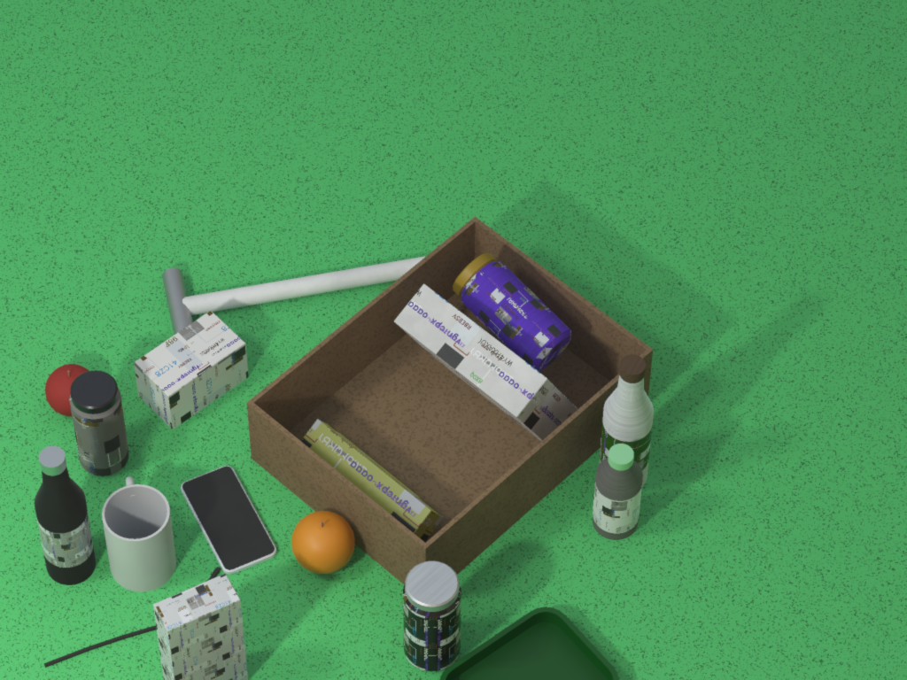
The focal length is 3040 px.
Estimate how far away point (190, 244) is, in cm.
396.1
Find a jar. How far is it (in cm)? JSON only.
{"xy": [512, 312], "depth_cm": 372.0}
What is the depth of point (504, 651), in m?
3.598
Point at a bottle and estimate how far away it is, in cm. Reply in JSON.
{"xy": [63, 521], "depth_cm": 354.1}
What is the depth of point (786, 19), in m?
4.201
